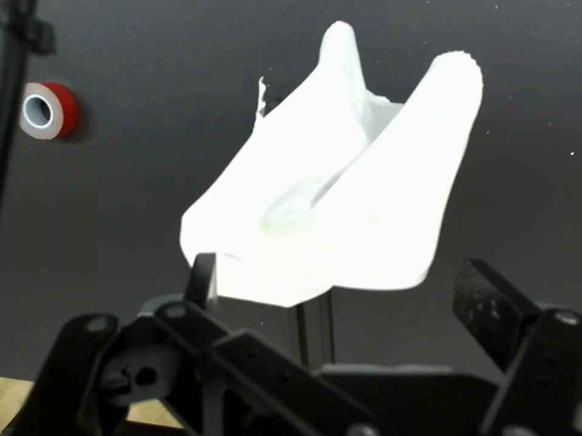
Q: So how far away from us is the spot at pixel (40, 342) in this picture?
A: 21.1 inches.
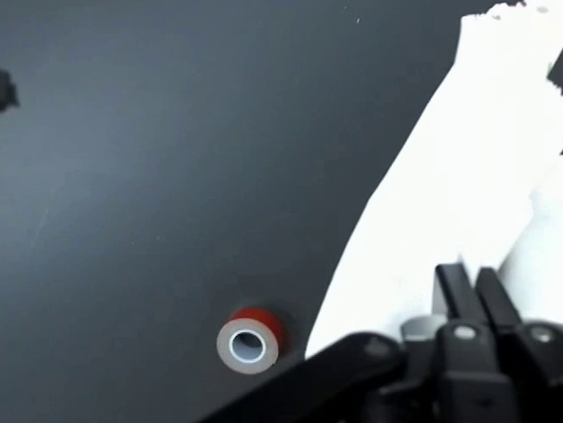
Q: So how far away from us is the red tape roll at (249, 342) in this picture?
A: 21.3 inches.
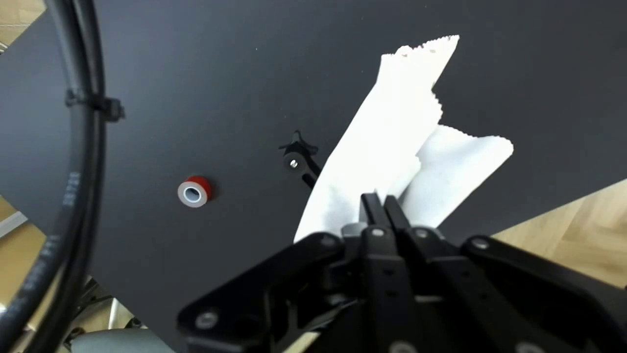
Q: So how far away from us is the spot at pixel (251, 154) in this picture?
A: 24.1 inches.
